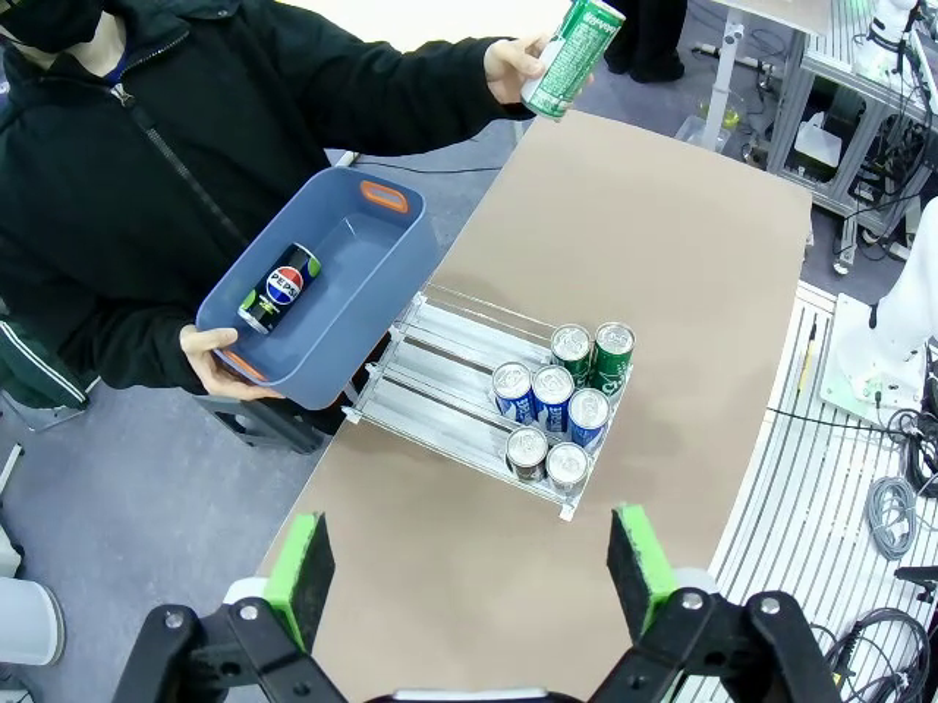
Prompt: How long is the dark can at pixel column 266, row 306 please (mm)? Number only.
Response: 122

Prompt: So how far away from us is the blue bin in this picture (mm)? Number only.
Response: 708

